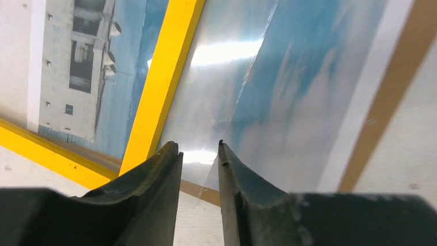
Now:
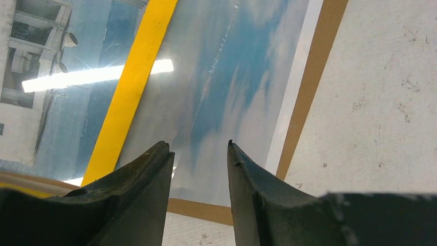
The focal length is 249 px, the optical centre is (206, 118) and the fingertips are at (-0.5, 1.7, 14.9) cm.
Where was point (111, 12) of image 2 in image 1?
out of view
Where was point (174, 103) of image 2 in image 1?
[212, 89]
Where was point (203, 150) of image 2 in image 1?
[246, 139]
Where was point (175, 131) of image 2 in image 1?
[214, 120]
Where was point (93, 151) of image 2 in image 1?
[130, 136]
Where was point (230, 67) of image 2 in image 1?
[280, 49]
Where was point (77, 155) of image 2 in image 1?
[125, 136]
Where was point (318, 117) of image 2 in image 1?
[413, 113]
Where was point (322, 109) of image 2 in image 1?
[421, 103]
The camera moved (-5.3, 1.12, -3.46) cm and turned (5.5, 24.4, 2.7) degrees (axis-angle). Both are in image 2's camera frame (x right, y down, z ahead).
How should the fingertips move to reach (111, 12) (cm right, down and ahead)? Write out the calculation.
Match in image 1: out of view, so can't triangulate
Depth ≈ 20.6 cm
Right of the camera = (x − centre x) × depth / focal length = (111 − 206) × 20.6 / 249 = -7.9 cm
Down from the camera = (y − centre y) × depth / focal length = (12 − 118) × 20.6 / 249 = -8.8 cm
From the fingertips = (right, down, depth) − fingertips = (-7.9, -8.8, 20.6) − (-0.5, 1.7, 14.9) = (-7.4, -10.5, 5.7) cm
Would closing now pinch that exact spot? no
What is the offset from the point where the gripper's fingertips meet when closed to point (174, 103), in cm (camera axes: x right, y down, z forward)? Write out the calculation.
Match in image 1: (212, 89)
Lens distortion: small
Corrected for the turn = (212, 89) rotated by (-5.5, -24.4, -2.7) degrees = (100, 114)
Parallax in x = 100 − 174 = -74 px
Pixels from centre = 100 − 206 = -106 px
Depth = (focal length × move right − pixels from centre × move ahead) / parallax = (249 × (-5.3) − (-106) × (-3.46)) / (-74) = (-1319.7 − 366.76) / (-74) = -1686.46 / (-74) = 22.8 cm
Right of the camera = (x − centre x) × depth / focal length = (174 − 206) × 22.8 / 249 = -2.9 cm
Down from the camera = (y − centre y) × depth / focal length = (103 − 118) × 22.8 / 249 = -1.4 cm
From the fingertips = (right, down, depth) − fingertips = (-2.9, -1.4, 22.8) − (-0.5, 1.7, 14.9) = (-2.4, -3.1, 7.9) cm
Would closing now pinch that exact spot? no
